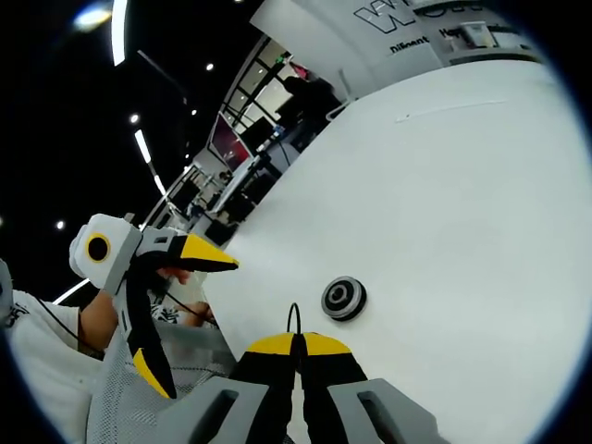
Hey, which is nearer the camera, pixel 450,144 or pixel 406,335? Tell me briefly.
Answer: Between pixel 450,144 and pixel 406,335, the one more in the foreground is pixel 406,335.
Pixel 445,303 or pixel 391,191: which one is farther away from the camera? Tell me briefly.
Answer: As for pixel 445,303 and pixel 391,191, the farther away is pixel 391,191.
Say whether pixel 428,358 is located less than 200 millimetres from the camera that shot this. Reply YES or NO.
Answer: YES.
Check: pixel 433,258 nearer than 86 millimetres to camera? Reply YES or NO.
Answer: NO.
